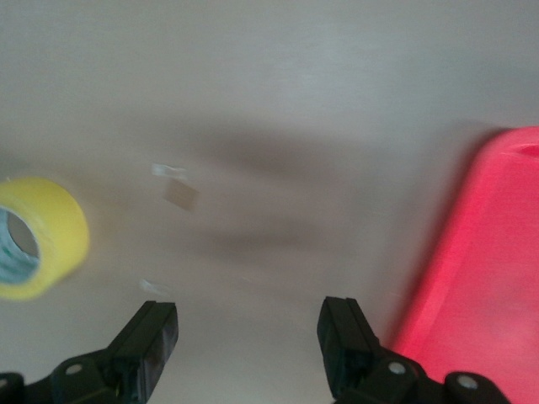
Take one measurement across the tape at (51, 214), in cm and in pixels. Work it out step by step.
Real size ~ 10.9 cm
Edges: (44, 178), (44, 291)
Size in pixels = 291 - 178 = 113 px
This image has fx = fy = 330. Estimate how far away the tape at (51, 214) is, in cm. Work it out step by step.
Distance from the camera = focal length * real size / size in pixels = 330 * 10.9 / 113 = 31.8 cm
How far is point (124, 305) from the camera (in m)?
0.362
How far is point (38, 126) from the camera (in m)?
0.311
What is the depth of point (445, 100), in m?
0.271
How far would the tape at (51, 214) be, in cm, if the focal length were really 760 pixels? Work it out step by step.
Distance from the camera = focal length * real size / size in pixels = 760 * 10.9 / 113 = 73.3 cm
